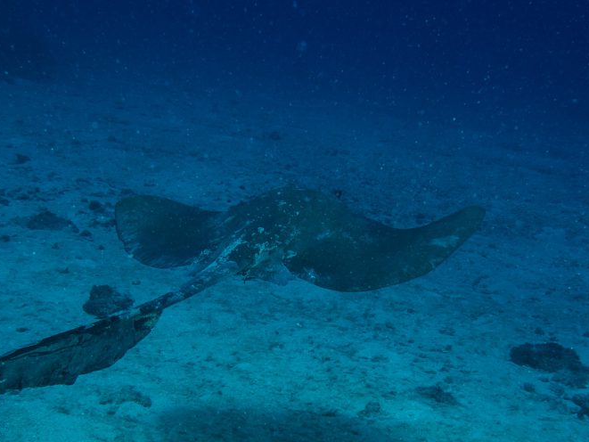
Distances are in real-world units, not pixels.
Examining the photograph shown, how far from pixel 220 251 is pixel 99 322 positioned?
2067 mm

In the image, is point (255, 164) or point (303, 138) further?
point (303, 138)

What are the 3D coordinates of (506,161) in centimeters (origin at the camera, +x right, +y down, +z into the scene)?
(761, -213, 1430)

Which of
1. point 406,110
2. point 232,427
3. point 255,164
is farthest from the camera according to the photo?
point 406,110

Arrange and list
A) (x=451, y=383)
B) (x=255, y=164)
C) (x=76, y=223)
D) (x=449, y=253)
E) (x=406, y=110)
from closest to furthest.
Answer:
(x=451, y=383) → (x=449, y=253) → (x=76, y=223) → (x=255, y=164) → (x=406, y=110)

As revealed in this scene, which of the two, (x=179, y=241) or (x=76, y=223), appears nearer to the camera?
(x=179, y=241)

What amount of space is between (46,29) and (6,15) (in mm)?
26030

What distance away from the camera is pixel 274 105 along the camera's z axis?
22.8 metres

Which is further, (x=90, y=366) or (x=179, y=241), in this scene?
(x=179, y=241)

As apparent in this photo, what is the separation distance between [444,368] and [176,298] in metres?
2.72

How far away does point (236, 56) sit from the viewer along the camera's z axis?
171ft

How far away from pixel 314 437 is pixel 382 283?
1.96 meters

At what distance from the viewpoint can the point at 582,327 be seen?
198 inches

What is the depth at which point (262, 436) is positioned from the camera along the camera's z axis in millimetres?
2998

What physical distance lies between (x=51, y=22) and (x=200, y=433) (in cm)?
6596

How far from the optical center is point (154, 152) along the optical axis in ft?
34.3

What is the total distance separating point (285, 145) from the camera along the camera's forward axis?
517 inches

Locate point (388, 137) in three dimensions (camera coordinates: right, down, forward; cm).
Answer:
(409, -361, 1727)

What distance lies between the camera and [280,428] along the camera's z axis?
3087mm

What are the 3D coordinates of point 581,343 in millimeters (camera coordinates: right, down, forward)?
(3378, 1442, 4689)

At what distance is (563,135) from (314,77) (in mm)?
24778

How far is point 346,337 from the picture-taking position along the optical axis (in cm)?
439

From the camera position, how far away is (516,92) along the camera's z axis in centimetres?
4371
